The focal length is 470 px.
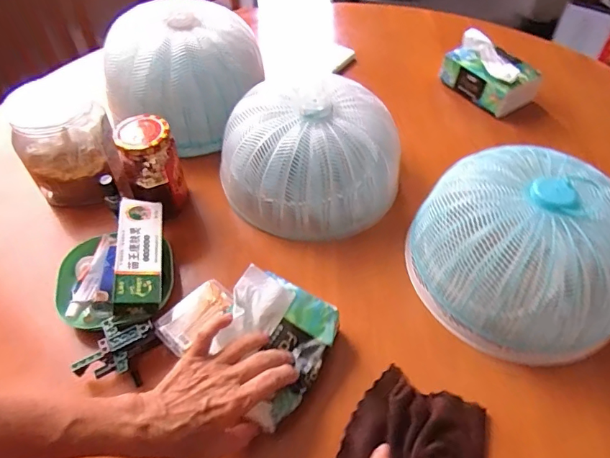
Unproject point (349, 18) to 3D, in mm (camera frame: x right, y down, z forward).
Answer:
(93, -440, 985)

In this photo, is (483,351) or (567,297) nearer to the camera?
(567,297)

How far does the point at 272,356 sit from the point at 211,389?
0.067 m

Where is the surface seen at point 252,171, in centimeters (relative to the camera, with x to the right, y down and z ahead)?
(-6.6, -7.2, 58.7)

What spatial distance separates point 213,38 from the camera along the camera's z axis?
672 millimetres

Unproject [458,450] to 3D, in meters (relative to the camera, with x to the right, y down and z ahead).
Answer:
(0.140, 0.201, 0.429)

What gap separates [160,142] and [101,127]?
0.122 m

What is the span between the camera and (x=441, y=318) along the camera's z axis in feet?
1.706

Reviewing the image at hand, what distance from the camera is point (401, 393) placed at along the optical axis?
18.03 inches

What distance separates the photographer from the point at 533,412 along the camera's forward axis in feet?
1.520

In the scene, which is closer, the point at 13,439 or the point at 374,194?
the point at 13,439

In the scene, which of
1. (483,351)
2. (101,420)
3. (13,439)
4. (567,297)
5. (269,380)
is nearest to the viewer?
(13,439)

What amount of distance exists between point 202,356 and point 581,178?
0.420 metres

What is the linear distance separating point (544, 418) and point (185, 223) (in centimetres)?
47.1

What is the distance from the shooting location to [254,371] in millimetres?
419

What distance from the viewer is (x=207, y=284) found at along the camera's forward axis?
524 millimetres

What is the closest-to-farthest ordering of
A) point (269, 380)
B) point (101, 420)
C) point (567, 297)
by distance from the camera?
point (101, 420) < point (269, 380) < point (567, 297)

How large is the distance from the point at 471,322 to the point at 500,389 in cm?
7.1

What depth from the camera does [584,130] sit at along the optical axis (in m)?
0.759

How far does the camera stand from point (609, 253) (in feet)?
1.491

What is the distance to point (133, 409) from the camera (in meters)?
0.375

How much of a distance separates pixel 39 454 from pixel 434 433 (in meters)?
0.325

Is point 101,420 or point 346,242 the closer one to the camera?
point 101,420
